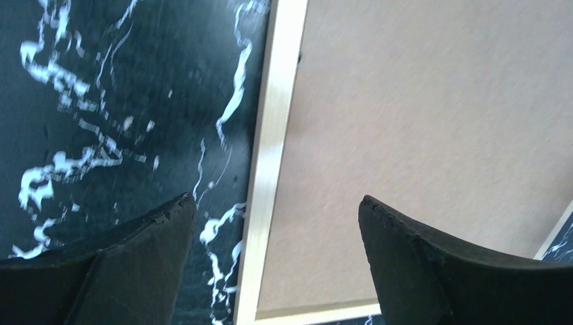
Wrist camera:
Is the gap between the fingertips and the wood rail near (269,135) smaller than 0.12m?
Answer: yes
